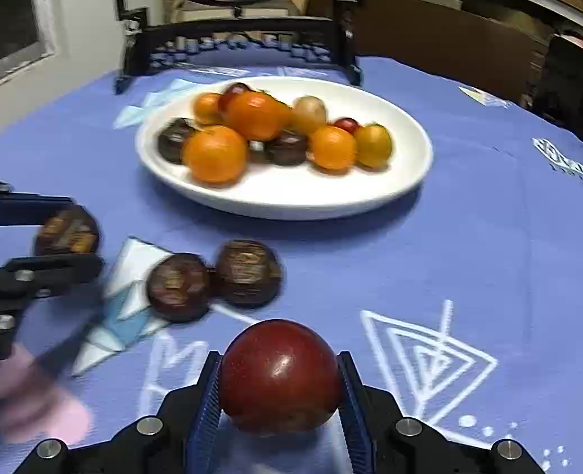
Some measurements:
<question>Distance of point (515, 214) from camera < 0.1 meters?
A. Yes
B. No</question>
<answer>B.</answer>
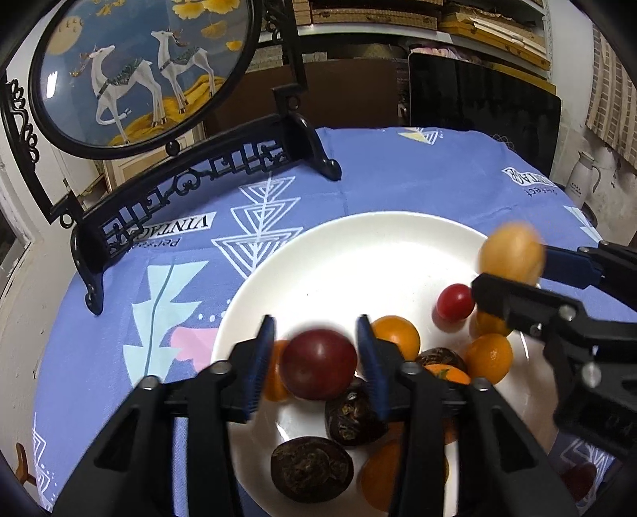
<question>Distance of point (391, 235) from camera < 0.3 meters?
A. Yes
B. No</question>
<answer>A.</answer>
